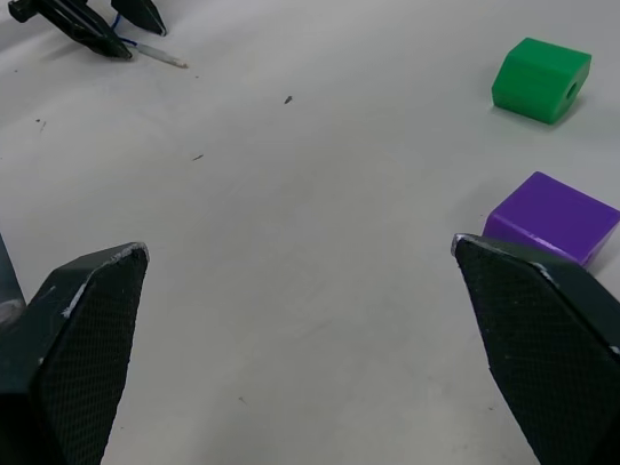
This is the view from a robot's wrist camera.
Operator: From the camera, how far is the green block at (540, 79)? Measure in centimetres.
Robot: The camera is 19.0 centimetres from the green block at (540, 79).
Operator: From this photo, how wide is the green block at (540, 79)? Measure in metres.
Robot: Somewhere near 0.035 metres.
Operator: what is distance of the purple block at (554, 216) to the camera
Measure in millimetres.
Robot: Its depth is about 139 millimetres.
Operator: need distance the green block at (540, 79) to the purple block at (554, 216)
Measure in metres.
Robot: My estimate is 0.083 metres.
